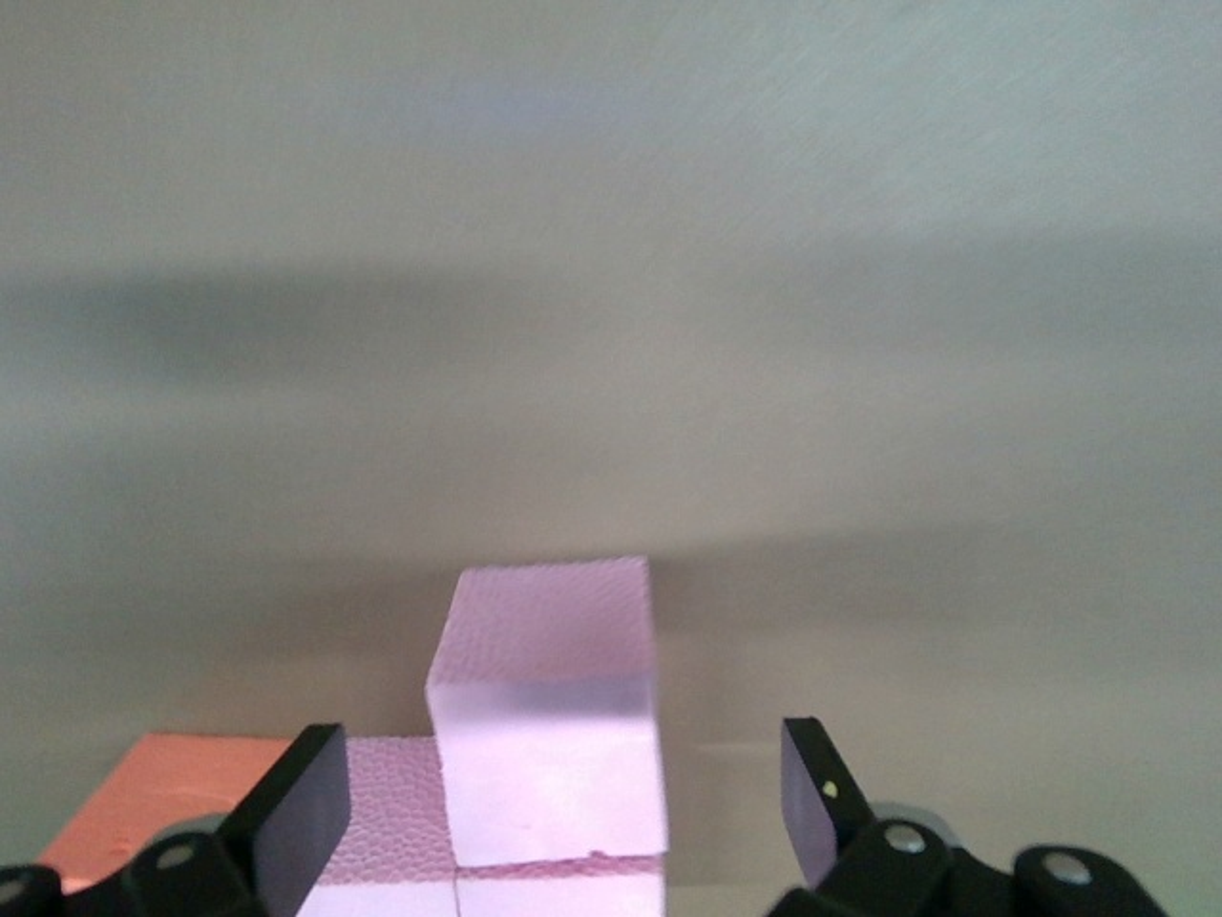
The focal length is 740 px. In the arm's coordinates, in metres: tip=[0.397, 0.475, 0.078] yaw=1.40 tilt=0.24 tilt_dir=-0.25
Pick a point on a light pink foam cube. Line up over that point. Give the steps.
Light pink foam cube: at (550, 736)
Spot straight below the gripper: (575, 647)
Offset right in the image: about -0.006 m
Offset up in the image: about -0.019 m
Image right, in the arm's axes = (cos(yaw), sin(yaw)) = (cos(1.40), sin(1.40)) = (0.170, 0.985)
Image up, in the arm's axes = (-sin(yaw), cos(yaw)) = (-0.985, 0.170)
Move = offset right * image right + offset up * image up = -0.006 * (0.170, 0.985) + (-0.019) * (-0.985, 0.170) = (0.018, -0.009) m
Goal = tip + move = (0.397, 0.475) + (0.018, -0.009) = (0.415, 0.466) m
Length of the move = sqrt(0.018^2 + (-0.009)^2) = 0.02012 m
Lined up already (within 0.02 m)? 0.02012 >= 0.02, so no
